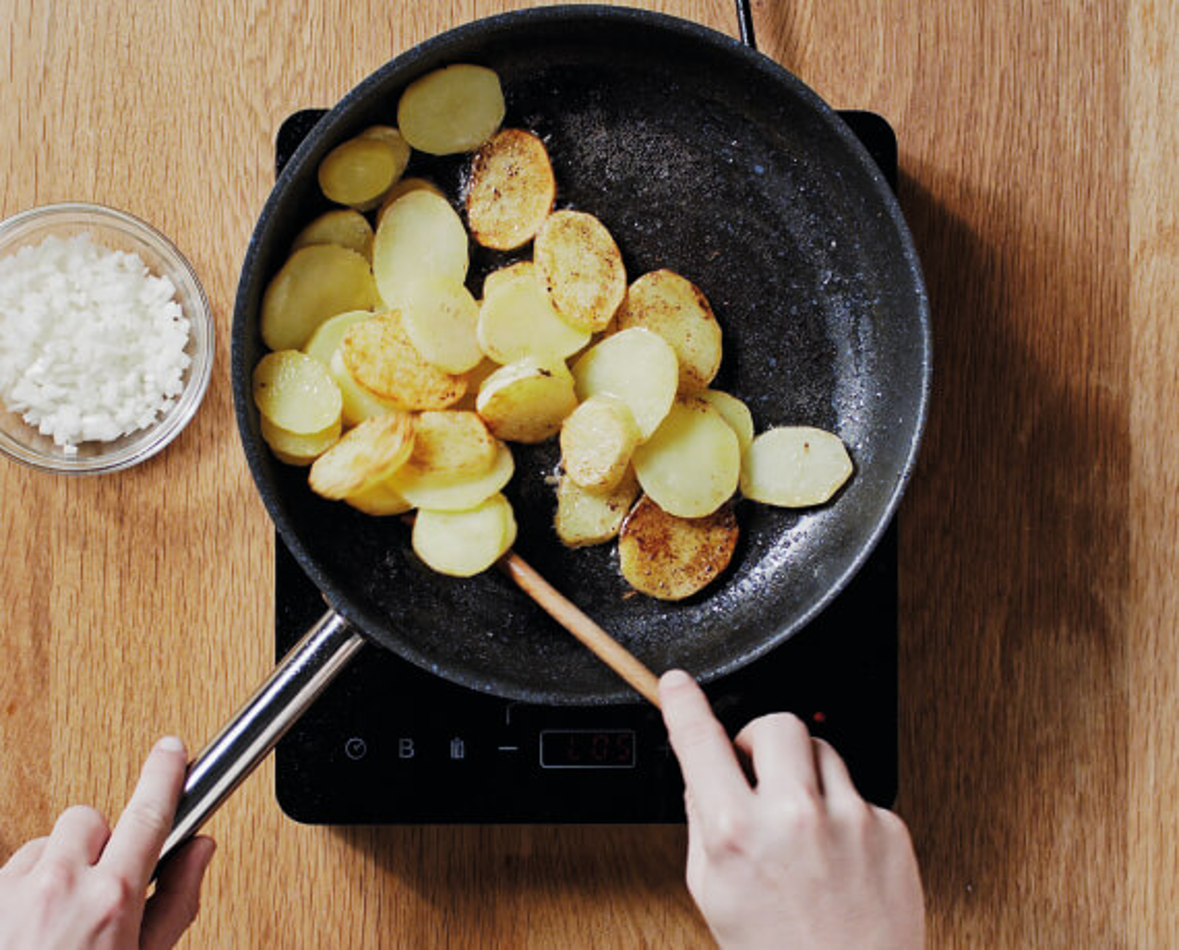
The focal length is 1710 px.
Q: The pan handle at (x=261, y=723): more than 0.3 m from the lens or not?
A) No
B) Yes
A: B) Yes
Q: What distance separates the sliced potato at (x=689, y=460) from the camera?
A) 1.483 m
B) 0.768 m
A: B) 0.768 m
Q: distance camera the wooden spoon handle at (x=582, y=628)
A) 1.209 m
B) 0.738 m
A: B) 0.738 m
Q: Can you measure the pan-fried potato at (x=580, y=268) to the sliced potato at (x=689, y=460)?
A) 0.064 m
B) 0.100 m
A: B) 0.100 m
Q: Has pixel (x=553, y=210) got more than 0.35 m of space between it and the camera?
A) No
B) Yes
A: B) Yes
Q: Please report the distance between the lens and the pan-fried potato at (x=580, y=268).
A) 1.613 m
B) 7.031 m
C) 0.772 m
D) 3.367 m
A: C) 0.772 m
